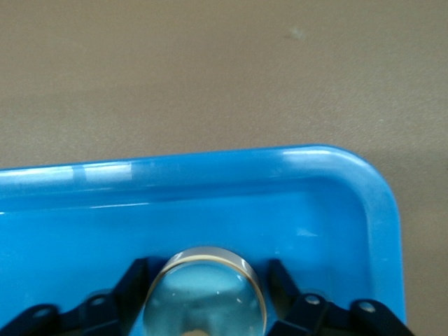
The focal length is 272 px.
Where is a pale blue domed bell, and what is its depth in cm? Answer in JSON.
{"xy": [204, 297], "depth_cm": 12.0}
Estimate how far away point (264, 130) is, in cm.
14.9
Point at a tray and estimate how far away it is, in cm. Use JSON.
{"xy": [336, 210], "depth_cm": 13.6}
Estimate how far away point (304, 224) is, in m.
0.147
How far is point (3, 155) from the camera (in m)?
0.159
